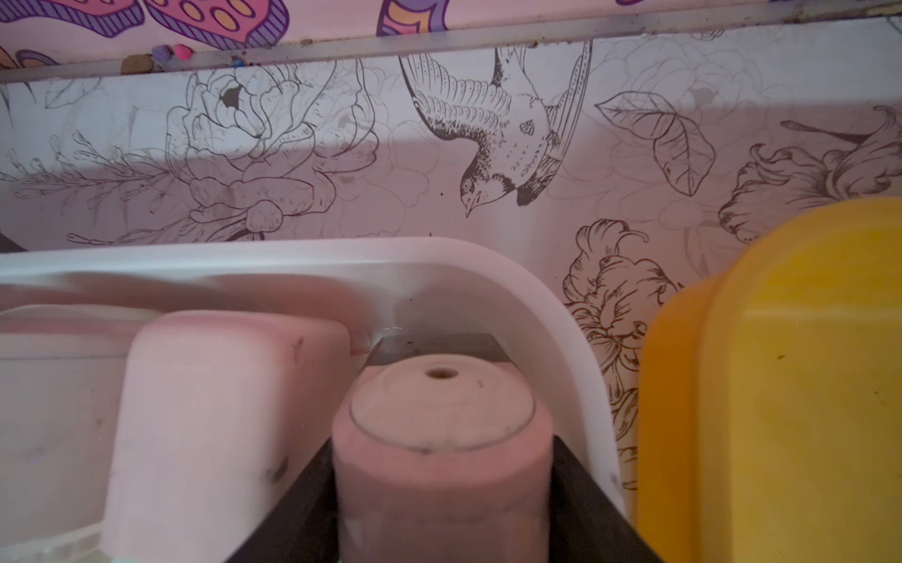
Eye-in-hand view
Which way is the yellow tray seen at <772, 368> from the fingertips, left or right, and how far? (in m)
Right: 0.143 m
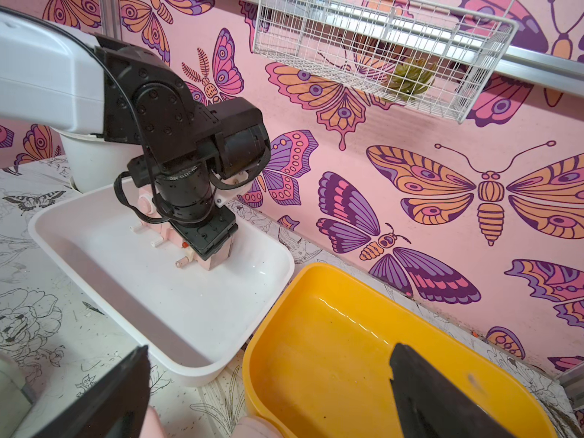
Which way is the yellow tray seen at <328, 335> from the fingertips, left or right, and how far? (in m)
Right: 0.089 m
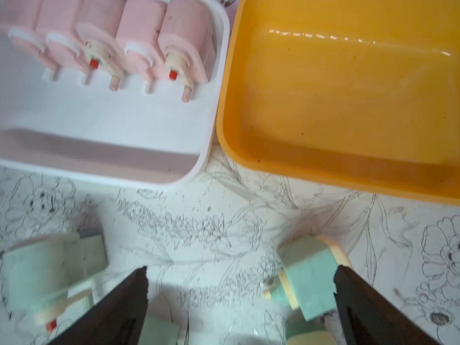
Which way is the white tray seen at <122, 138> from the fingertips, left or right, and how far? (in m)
Left: 0.192 m
